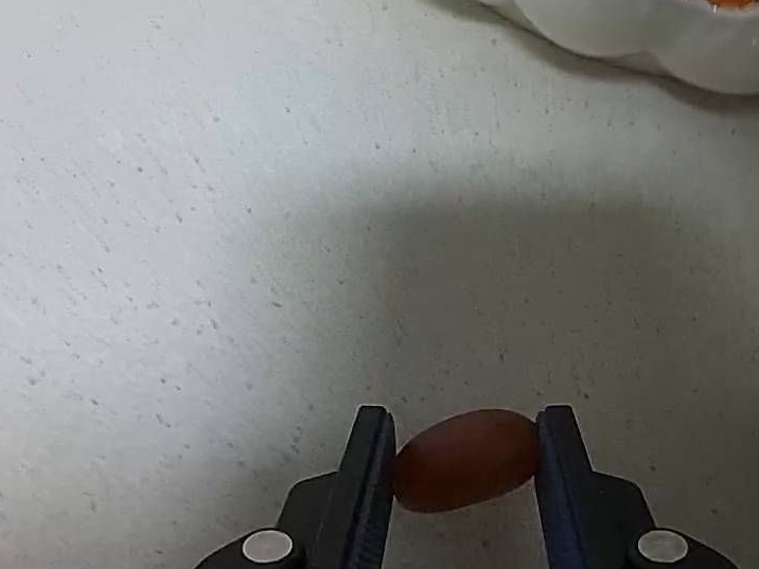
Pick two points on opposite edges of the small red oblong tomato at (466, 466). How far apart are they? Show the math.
Real size ≈ 1.8 cm
Edges: (452, 416), (477, 505)
Apparent size = sqrt((477 - 452)^2 + (505 - 416)^2) = 92 px
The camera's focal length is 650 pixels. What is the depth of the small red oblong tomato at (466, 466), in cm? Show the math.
Distance from the camera = focal length * real size / apparent size = 650 * 1.8 / 92 = 12.7 cm
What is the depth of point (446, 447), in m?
0.117
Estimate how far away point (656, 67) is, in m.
0.207
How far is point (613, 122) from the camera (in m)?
0.210
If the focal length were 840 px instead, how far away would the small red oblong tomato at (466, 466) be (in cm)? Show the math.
Distance from the camera = focal length * real size / apparent size = 840 * 1.8 / 92 = 16.4 cm
